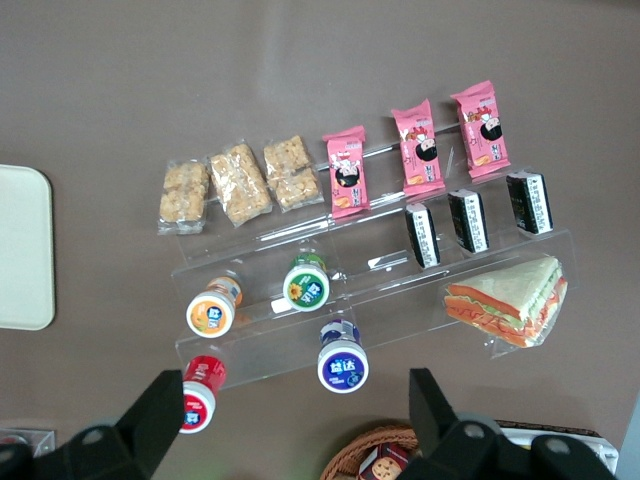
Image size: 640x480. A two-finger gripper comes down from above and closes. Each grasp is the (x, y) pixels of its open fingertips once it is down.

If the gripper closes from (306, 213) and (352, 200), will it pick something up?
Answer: No

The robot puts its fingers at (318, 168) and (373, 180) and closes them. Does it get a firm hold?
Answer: Yes

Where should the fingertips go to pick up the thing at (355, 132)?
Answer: [[323, 178], [368, 172]]

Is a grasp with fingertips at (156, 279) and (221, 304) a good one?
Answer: No

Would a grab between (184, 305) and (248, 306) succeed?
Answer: Yes

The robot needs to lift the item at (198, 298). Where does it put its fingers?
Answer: [[190, 290], [240, 324]]

